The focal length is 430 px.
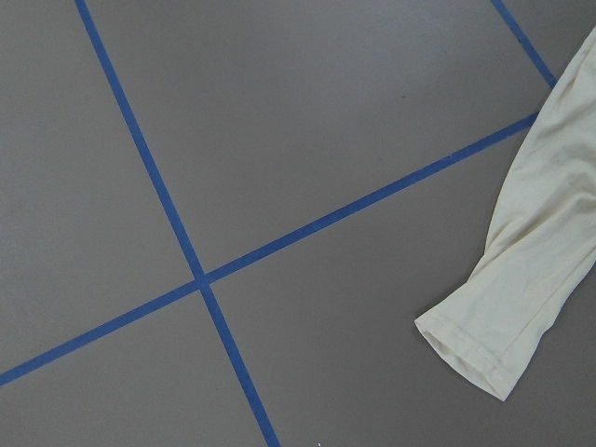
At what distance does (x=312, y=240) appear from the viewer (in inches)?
15.93

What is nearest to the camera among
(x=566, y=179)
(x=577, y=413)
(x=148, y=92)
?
(x=577, y=413)

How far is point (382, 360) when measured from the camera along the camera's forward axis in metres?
0.380

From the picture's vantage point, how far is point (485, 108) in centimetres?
42.9

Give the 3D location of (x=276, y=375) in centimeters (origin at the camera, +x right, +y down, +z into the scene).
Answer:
(-2.0, 13.1, 37.9)

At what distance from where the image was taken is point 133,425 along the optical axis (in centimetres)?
37.2

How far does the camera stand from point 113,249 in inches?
15.98

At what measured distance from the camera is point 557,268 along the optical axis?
1.278 ft

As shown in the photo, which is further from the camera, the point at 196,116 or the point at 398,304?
the point at 196,116

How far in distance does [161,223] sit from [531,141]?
1.184 ft

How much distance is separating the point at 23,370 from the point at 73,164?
195 millimetres

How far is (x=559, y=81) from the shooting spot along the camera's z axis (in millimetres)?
426

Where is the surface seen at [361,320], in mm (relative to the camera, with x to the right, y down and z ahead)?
(57, 85, 388)

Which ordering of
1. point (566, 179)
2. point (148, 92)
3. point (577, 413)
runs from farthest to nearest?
point (148, 92), point (566, 179), point (577, 413)

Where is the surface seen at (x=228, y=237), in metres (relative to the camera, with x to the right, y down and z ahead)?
(-0.066, 0.011, 0.406)

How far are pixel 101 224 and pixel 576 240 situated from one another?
0.442 meters

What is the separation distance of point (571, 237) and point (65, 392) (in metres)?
0.473

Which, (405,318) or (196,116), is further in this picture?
(196,116)

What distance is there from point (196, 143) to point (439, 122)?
0.239 meters

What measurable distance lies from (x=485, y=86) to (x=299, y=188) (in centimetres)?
21.5

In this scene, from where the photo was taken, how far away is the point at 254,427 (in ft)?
1.216

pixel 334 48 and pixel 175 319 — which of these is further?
pixel 334 48

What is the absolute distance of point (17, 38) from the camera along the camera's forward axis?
17.96 inches
